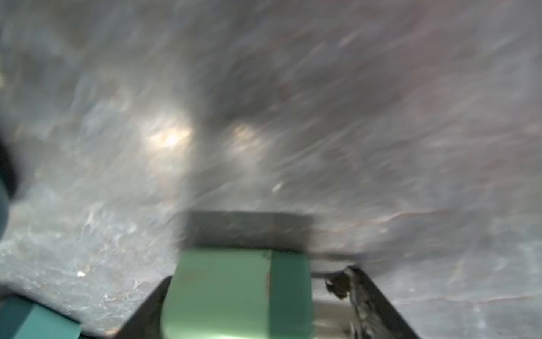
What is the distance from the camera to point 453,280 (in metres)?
0.097

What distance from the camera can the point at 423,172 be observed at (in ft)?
0.221

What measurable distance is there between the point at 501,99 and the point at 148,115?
0.260ft

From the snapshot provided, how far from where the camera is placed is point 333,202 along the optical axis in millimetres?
77

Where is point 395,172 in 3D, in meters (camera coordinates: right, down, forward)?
(0.032, 0.000, 0.068)

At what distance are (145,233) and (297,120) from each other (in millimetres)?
71

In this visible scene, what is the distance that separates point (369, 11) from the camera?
45mm

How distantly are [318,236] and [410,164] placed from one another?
0.119 feet

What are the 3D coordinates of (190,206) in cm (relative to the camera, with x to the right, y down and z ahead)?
(-2.6, 1.1, 8.3)

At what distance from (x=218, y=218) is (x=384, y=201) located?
0.052 metres

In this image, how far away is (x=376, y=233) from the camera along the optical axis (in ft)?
0.275

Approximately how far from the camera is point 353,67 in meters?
0.052

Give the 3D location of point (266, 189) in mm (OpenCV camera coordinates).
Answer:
(-1, 5, 75)

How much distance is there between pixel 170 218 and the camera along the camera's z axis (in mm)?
88

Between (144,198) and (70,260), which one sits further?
(70,260)

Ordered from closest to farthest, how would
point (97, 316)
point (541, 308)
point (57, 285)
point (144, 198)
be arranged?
point (144, 198) → point (541, 308) → point (57, 285) → point (97, 316)

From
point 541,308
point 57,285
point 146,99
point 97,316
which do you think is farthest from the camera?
point 97,316

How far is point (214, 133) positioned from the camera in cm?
6.4

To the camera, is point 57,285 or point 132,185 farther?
point 57,285

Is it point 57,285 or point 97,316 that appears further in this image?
point 97,316

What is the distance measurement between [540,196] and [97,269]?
0.159 metres

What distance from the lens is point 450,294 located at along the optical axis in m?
0.103

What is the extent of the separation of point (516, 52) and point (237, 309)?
86mm
